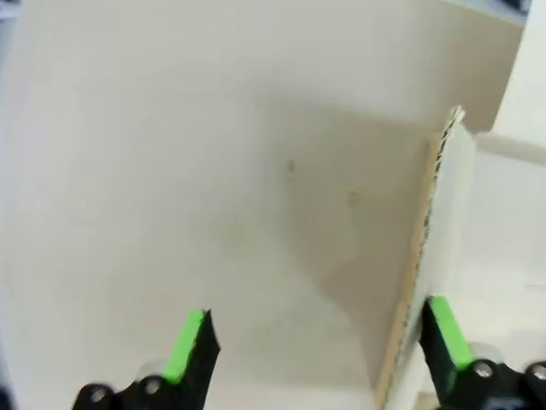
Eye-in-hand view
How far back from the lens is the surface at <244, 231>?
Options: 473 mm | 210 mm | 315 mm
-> 315 mm
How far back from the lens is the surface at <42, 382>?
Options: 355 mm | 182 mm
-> 355 mm
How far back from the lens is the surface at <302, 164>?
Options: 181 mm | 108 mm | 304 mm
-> 304 mm
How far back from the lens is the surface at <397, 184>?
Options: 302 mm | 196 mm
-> 302 mm
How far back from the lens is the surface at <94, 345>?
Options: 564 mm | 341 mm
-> 341 mm
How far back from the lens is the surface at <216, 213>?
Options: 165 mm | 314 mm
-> 314 mm
